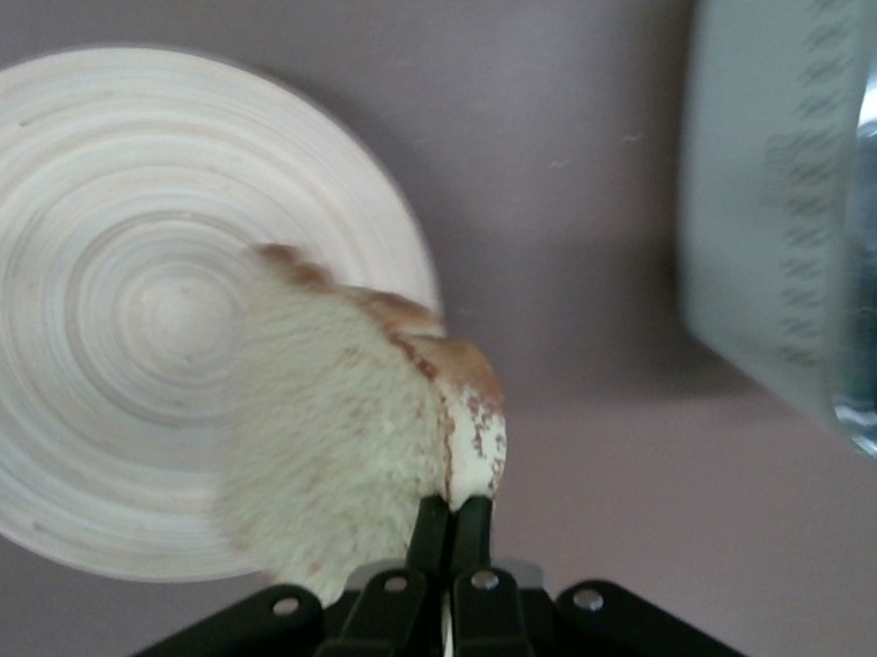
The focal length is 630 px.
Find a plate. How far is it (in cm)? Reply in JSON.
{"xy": [121, 284], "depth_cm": 35.5}
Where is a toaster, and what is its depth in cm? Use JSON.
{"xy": [816, 188], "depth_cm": 25.2}
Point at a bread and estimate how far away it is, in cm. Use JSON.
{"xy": [364, 422], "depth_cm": 16.4}
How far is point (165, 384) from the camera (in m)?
0.375
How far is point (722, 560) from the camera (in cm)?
45.7
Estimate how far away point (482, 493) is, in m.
0.150
